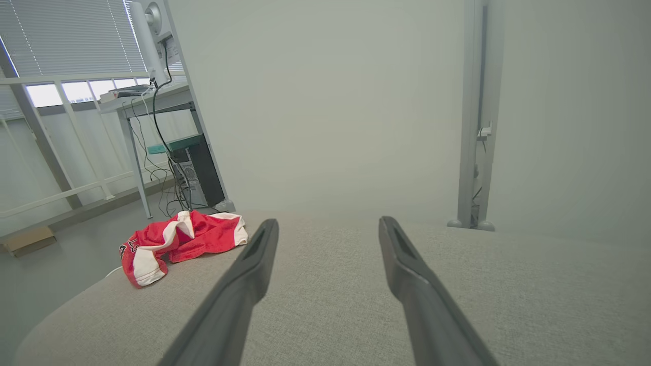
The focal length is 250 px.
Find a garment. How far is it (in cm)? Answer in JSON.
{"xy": [193, 234], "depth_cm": 49.9}
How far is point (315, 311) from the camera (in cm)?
28.9
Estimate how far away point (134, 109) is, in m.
1.268
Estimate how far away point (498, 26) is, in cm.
50.6
